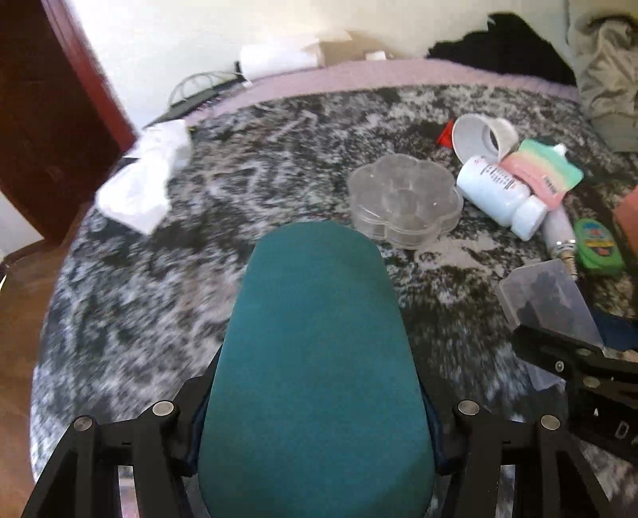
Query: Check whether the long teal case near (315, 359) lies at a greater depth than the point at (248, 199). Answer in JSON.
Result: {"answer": false}
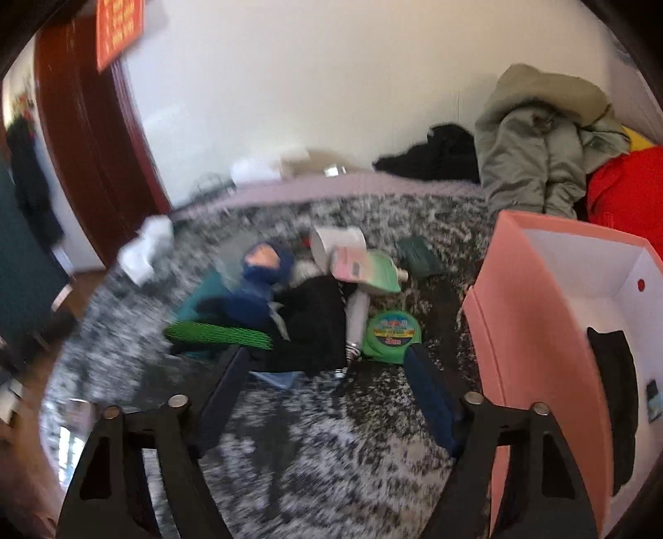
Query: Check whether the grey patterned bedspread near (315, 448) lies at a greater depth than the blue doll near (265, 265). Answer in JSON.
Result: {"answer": false}
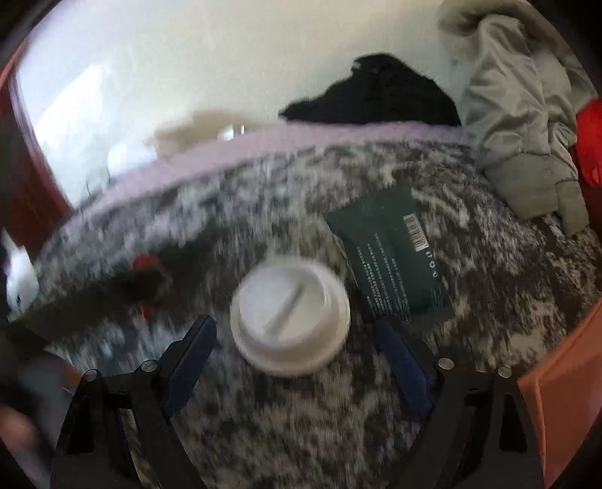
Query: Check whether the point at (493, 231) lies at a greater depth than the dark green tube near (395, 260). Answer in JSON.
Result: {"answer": true}
